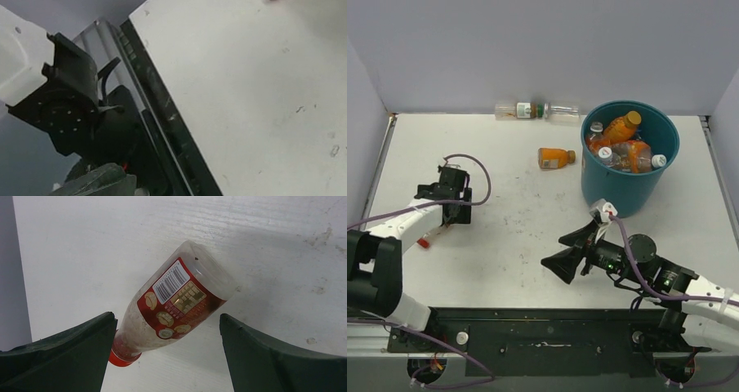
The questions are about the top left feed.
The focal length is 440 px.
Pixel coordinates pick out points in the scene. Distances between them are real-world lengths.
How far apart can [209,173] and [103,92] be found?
217 millimetres

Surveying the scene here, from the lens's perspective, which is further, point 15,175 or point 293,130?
point 15,175

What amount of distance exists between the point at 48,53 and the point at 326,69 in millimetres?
262

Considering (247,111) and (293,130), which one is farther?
(247,111)

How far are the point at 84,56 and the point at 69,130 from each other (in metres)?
0.078

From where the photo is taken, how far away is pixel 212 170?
43.9 cm

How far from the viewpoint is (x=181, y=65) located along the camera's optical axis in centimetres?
56.4

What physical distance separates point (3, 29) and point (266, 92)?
0.804 feet

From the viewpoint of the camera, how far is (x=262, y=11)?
527 mm

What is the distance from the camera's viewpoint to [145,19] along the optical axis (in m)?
0.678

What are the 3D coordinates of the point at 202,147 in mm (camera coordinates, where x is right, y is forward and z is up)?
(32, 464, -53)

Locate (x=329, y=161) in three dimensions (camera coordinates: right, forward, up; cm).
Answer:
(13.5, 36.3, -5.6)

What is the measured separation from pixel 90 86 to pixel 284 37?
211 mm

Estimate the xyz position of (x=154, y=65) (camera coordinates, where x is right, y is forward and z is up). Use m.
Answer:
(-0.022, 0.600, 0.042)

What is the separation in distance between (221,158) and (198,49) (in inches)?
6.74

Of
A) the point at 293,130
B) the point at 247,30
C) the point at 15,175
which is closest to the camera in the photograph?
the point at 293,130

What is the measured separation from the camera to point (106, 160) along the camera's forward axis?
489mm

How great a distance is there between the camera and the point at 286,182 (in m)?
0.378

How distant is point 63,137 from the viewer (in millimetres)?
451

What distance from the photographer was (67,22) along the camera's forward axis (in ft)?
2.418

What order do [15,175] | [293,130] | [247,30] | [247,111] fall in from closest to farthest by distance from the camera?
[293,130] → [247,111] → [247,30] → [15,175]

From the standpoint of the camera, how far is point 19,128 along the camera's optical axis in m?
0.713
